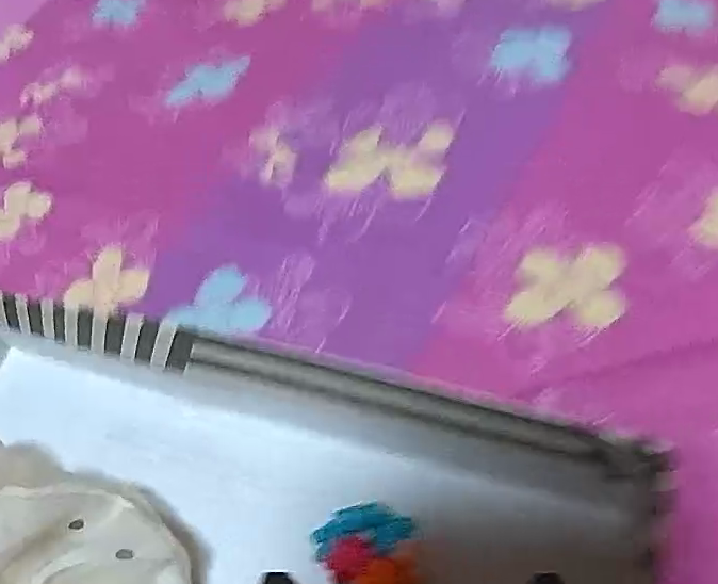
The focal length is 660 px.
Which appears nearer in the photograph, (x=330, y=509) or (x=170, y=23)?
(x=330, y=509)

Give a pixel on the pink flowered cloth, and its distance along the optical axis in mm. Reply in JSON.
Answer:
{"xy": [608, 151], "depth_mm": 242}

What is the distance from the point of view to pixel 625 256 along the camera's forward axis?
0.685 ft

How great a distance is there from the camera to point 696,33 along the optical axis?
0.296 metres

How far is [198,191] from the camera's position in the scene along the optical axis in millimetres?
263

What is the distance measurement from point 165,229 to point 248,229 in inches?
1.43

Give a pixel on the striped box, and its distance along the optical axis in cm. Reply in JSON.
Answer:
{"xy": [76, 322], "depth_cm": 18.6}

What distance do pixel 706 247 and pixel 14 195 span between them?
0.990ft

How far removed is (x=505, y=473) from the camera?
15.9cm

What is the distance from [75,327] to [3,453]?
44 millimetres

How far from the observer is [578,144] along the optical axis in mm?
246

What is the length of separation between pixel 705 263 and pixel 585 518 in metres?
0.104

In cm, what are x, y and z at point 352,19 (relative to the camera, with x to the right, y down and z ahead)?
(-0.5, -14.9, 33.6)

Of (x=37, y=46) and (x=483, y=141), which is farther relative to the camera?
(x=37, y=46)

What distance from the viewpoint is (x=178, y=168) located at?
0.275m

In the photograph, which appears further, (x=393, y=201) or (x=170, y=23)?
(x=170, y=23)

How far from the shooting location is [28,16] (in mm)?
403

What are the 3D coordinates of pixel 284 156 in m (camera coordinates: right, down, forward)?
(-0.030, -0.056, 0.266)

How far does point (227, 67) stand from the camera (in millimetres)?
323
